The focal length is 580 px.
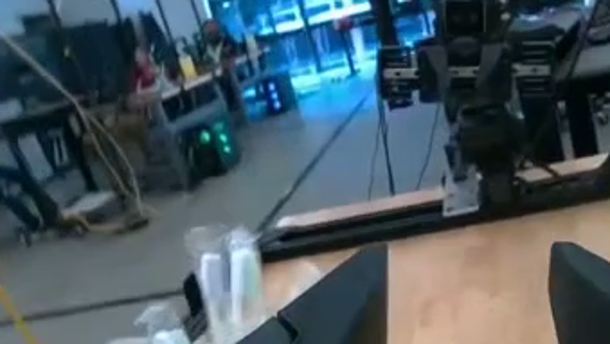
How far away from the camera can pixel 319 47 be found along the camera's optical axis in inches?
217.70

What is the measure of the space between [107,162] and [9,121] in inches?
27.95

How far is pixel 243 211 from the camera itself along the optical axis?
13.094 ft

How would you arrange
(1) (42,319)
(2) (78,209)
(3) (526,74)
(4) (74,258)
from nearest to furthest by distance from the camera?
(3) (526,74), (1) (42,319), (4) (74,258), (2) (78,209)

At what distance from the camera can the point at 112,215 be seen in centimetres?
461.5

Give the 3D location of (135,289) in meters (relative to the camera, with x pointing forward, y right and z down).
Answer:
(3.298, -0.872, 0.617)

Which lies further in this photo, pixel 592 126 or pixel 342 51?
pixel 342 51

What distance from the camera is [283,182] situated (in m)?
4.353

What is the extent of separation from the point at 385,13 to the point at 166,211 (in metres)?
3.398

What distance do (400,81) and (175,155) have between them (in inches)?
180.41

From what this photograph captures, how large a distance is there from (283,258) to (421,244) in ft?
0.686

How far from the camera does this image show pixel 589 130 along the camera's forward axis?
1664mm

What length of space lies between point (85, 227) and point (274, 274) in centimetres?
418.3

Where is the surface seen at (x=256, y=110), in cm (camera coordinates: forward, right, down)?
(566.4, -43.2, -57.9)

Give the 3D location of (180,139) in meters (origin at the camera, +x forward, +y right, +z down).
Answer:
(5.067, -0.994, -0.271)

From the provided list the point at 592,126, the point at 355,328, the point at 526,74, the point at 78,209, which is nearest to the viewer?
the point at 355,328

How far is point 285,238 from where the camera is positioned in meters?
0.909

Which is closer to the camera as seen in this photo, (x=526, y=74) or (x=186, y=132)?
(x=526, y=74)

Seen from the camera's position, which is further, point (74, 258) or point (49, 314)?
point (74, 258)

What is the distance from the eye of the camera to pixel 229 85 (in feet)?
18.504

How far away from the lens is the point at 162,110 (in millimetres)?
5006

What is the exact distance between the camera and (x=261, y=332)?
0.074 m

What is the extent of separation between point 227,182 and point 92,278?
141.9 centimetres
